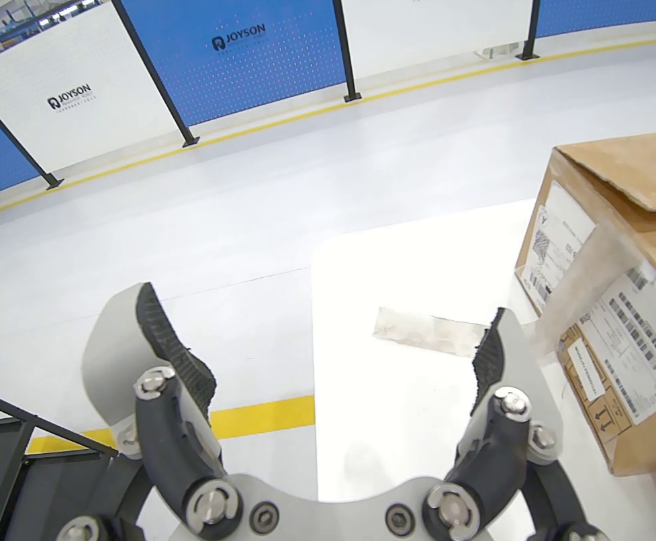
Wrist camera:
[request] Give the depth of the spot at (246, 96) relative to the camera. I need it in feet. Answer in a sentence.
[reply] The range from the camera to the spot at (246, 96) is 8.8 feet.
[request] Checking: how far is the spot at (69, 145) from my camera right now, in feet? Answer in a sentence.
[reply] In this image, the depth of the spot at (69, 145) is roughly 9.0 feet.
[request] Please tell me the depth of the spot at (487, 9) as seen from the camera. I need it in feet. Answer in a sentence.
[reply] The depth of the spot at (487, 9) is 7.9 feet.
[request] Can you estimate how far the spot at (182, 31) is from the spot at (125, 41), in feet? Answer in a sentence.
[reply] As the crow flies, the spot at (125, 41) to the spot at (182, 31) is 1.4 feet.
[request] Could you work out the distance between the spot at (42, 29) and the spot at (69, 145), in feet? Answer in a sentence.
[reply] The segment joining the spot at (42, 29) and the spot at (69, 145) has a length of 2.8 feet.
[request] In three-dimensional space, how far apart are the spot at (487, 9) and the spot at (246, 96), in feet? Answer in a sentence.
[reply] The 3D distance between the spot at (487, 9) and the spot at (246, 96) comes to 6.3 feet.
